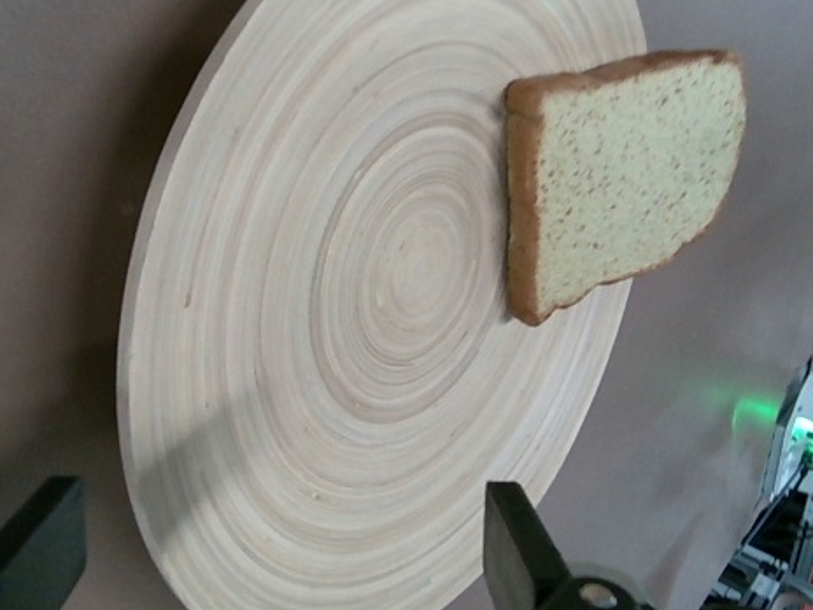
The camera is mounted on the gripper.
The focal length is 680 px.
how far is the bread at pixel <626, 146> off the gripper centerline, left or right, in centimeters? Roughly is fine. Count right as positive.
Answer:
+15
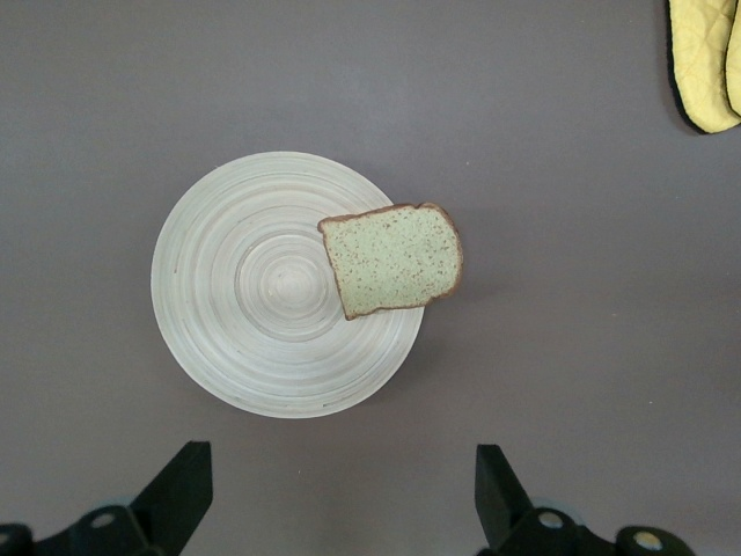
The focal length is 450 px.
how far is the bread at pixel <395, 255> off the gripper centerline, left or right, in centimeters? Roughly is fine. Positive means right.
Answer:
+3
